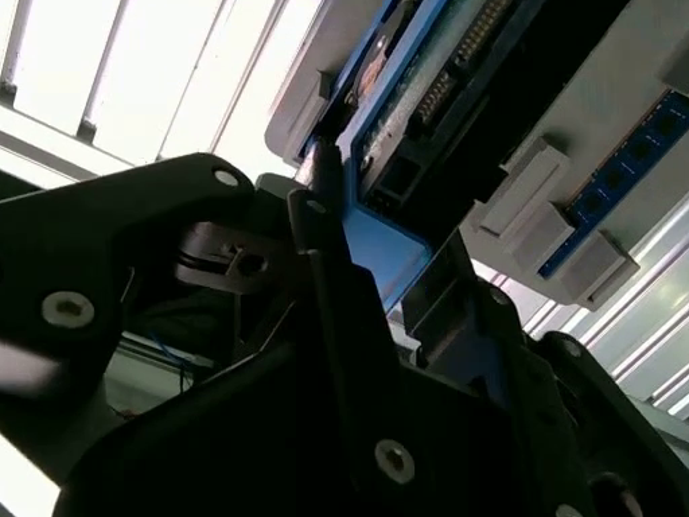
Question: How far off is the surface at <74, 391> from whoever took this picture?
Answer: 65 mm

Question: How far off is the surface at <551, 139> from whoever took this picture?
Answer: 261 mm

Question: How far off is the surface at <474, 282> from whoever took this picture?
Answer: 121 mm

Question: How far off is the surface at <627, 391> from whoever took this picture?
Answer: 368 mm

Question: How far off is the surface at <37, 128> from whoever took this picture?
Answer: 262 mm

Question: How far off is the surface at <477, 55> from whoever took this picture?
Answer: 99 mm

